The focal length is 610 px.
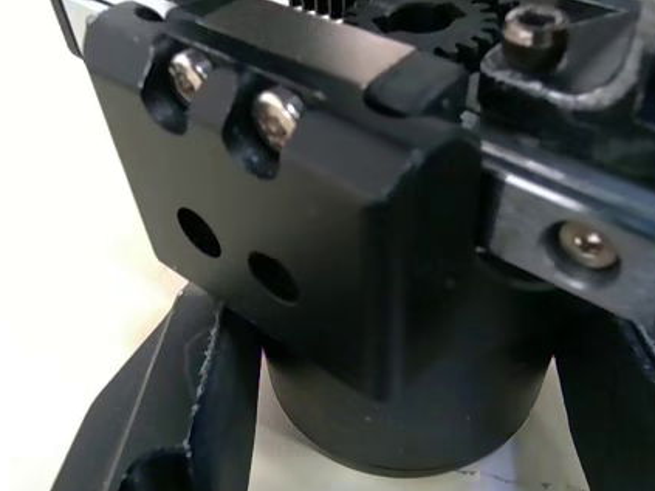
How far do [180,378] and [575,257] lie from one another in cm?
4.1

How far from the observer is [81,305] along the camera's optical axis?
11.4 cm

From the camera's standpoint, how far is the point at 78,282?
0.388 feet

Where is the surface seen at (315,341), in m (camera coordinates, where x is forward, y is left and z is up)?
(0.060, 0.001, -0.009)

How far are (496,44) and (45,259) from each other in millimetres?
99

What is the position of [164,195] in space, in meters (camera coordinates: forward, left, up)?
(0.063, 0.017, 0.005)

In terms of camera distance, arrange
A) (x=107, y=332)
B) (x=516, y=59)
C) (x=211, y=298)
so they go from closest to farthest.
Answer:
(x=516, y=59)
(x=211, y=298)
(x=107, y=332)

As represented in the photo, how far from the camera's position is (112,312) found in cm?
11.3

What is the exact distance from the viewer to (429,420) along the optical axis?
2.99 inches

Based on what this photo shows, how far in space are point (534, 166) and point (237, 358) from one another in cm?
4.1

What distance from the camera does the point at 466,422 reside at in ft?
0.25

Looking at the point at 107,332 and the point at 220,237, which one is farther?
the point at 107,332

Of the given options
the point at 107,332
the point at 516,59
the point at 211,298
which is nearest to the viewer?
the point at 516,59

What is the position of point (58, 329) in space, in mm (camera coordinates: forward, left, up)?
(111, 48, -15)

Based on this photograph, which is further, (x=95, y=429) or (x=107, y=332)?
(x=107, y=332)

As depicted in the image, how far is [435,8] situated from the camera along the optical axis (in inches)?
2.62

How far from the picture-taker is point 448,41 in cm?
6.2

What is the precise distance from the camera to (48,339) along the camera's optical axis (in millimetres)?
110

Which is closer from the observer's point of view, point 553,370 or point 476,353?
point 476,353

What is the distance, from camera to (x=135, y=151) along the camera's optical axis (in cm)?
6.3
